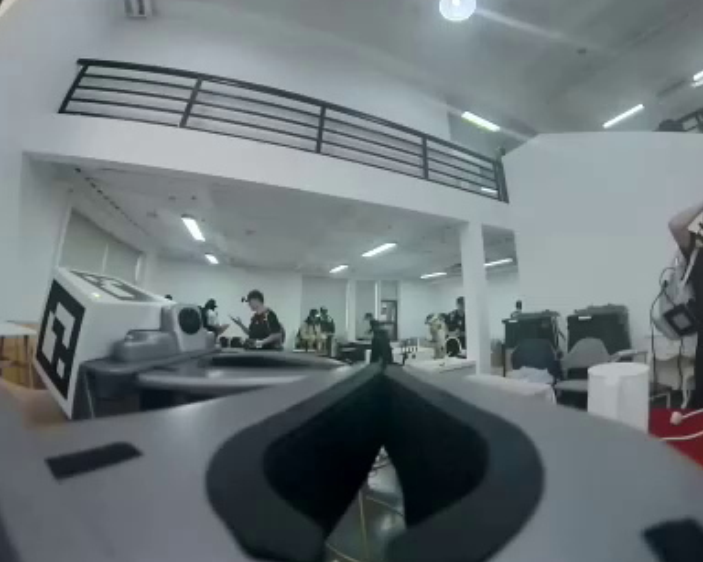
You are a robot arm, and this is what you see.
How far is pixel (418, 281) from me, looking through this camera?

6142 mm

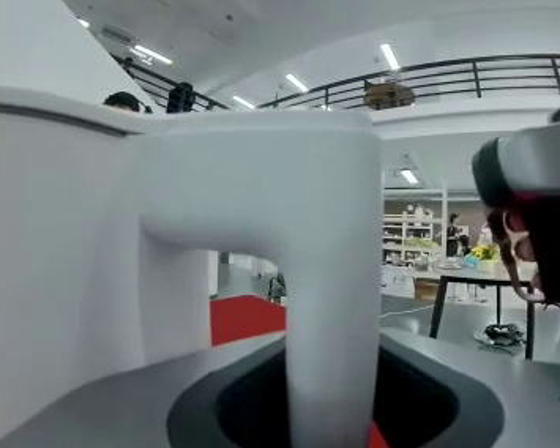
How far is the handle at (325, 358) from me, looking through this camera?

60 mm

